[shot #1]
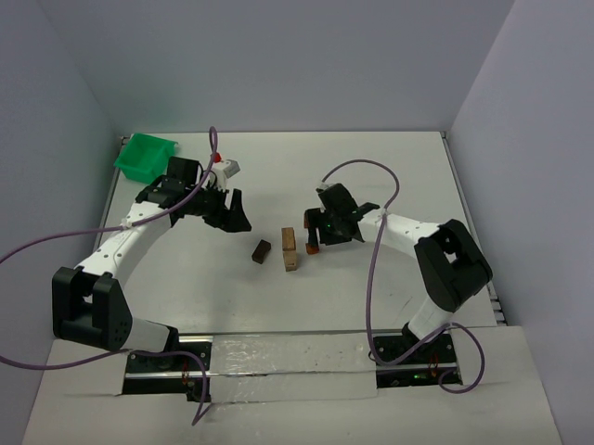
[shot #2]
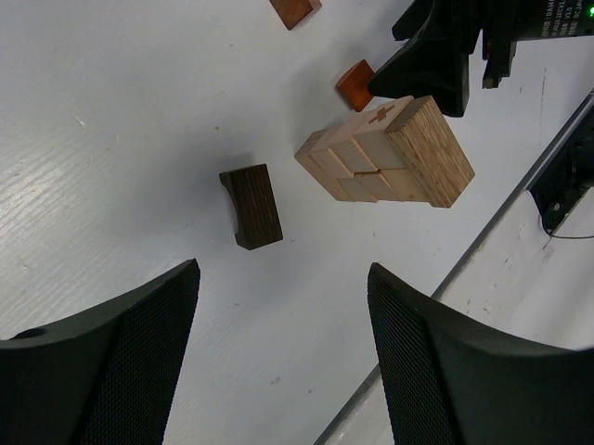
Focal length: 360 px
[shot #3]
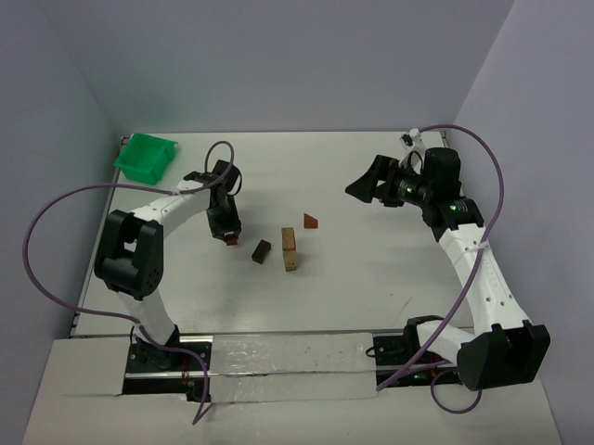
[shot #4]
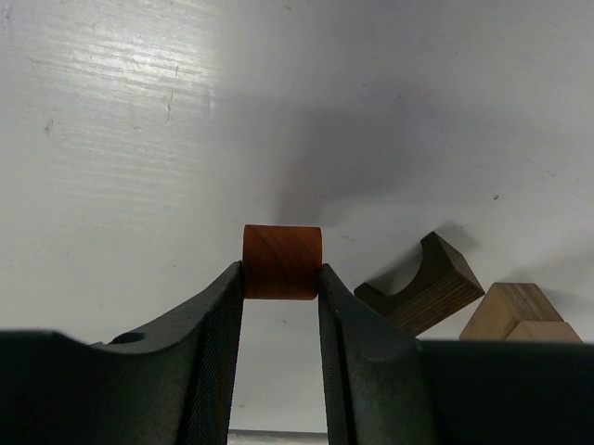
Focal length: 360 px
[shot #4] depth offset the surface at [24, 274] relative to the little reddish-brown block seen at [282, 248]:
57 mm.
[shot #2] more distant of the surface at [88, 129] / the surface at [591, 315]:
The surface at [591, 315].
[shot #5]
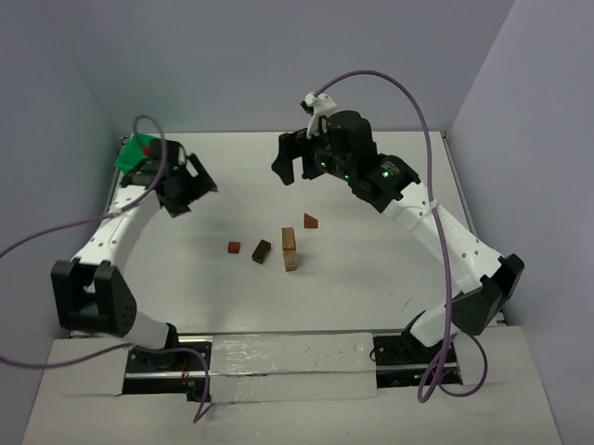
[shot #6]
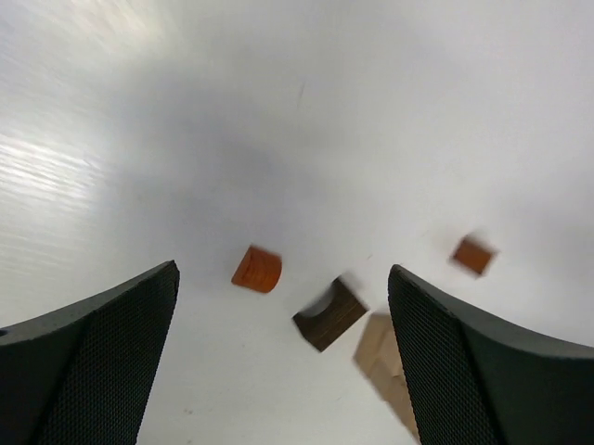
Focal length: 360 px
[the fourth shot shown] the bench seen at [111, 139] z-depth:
152 mm.
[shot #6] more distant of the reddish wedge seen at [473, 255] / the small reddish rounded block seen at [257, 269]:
The reddish wedge.
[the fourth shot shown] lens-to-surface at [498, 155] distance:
167 mm.
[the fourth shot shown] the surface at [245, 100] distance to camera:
145 mm.
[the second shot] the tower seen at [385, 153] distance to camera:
218 mm.
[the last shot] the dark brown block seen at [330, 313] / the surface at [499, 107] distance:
247 mm.
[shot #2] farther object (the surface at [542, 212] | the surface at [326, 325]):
The surface at [542, 212].
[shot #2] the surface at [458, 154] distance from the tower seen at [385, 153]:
42 mm.
